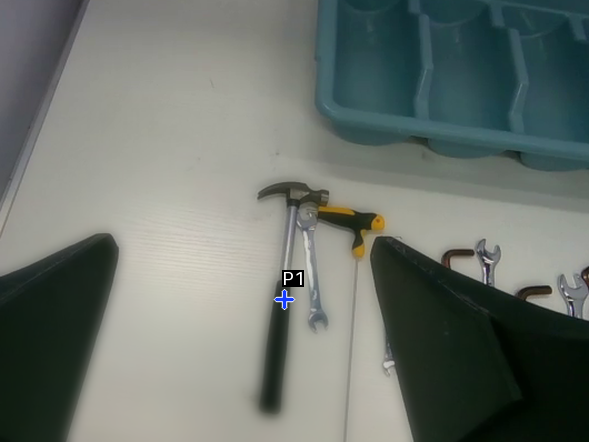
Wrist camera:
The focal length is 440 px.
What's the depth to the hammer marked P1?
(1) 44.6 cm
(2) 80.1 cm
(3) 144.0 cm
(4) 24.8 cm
1
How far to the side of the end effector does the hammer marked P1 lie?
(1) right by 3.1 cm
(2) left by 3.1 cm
1
